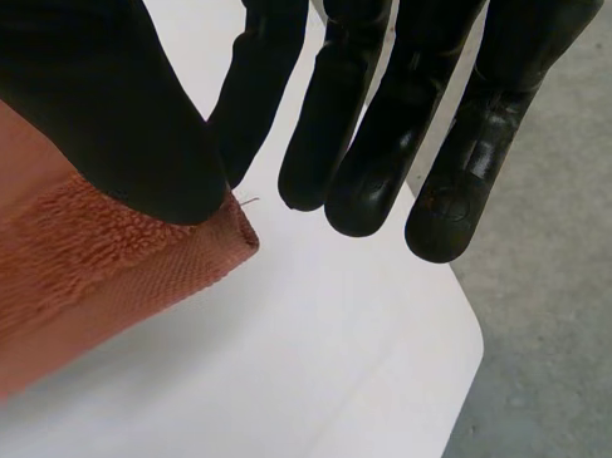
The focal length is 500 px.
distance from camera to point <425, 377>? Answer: The range from the camera to point <425, 377> is 537 millimeters.
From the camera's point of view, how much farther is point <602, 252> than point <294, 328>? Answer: With point <294, 328> set to zero depth, point <602, 252> sits at 209 millimeters.
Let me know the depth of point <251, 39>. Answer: Along the camera's viewing axis, point <251, 39> is 148 millimeters out.
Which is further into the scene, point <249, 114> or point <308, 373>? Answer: Of the two, point <249, 114> and point <308, 373>, the farther is point <308, 373>.
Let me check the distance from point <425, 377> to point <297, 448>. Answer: A straight line from point <425, 377> to point <297, 448> would be 228 millimeters long.
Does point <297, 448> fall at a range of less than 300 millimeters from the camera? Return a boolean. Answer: False
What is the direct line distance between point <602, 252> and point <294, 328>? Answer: The distance from point <602, 252> to point <294, 328> is 425 millimeters.
